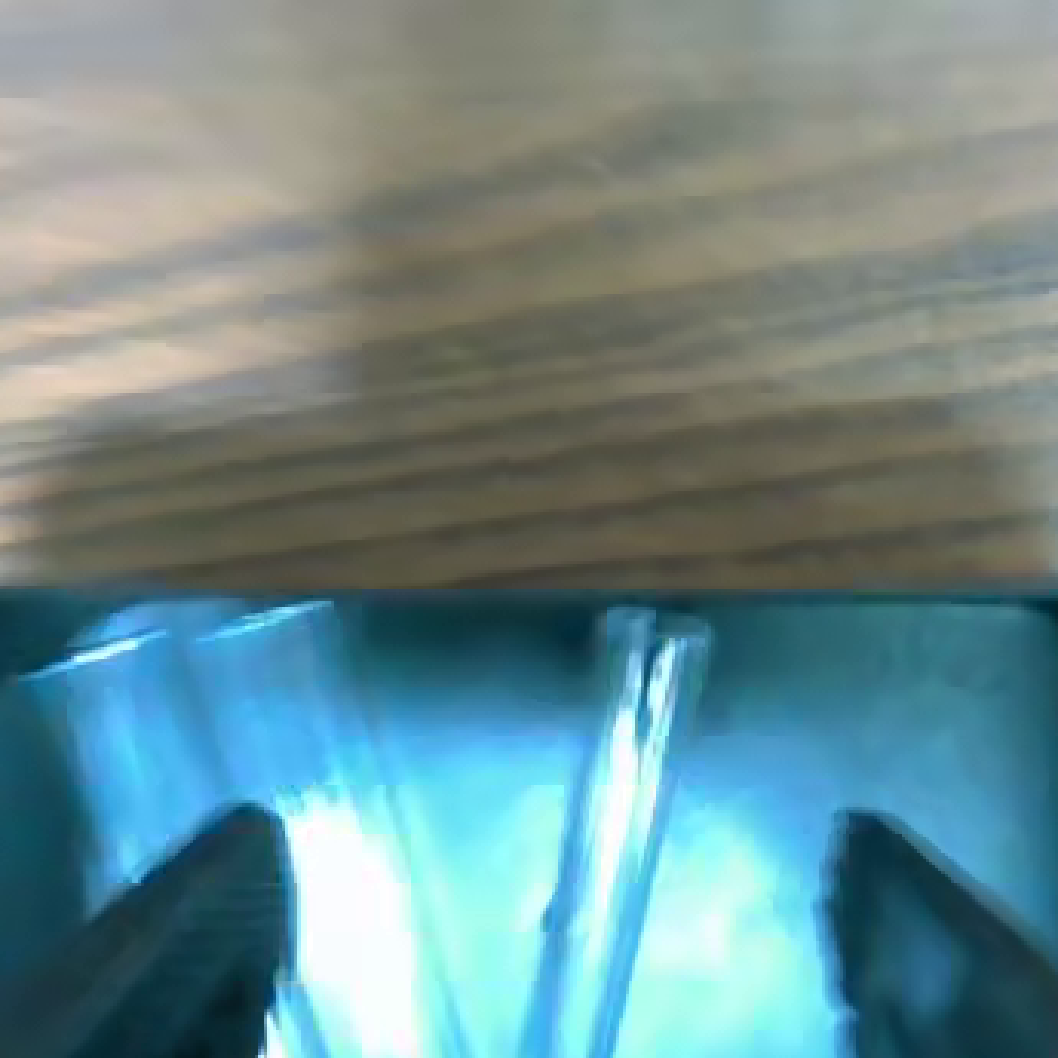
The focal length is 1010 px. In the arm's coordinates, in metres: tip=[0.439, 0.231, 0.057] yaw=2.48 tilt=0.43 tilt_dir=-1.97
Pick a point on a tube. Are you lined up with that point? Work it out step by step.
Tube: at (614, 765)
Spot straight below the gripper: (607, 716)
Gap right in the image ≈ 0.002 m
Gap up in the image ≈ -0.007 m
Image right, in the arm's axes = (cos(yaw), sin(yaw)) = (cos(2.48), sin(2.48)) = (-0.789, 0.614)
Image up, in the arm's axes = (-sin(yaw), cos(yaw)) = (-0.614, -0.789)
Move = gap right × image right + gap up × image up = 0.002 × (-0.789, 0.614) + (-0.007) × (-0.614, -0.789) = (0.003, 0.007) m
Target = tip + move = (0.439, 0.231) + (0.003, 0.007) = (0.442, 0.238) m
Length of the move = √(0.003² + 0.007²) = 0.008 m
Lined up (within 0.02 m)? 0.008 < 0.02, so yes
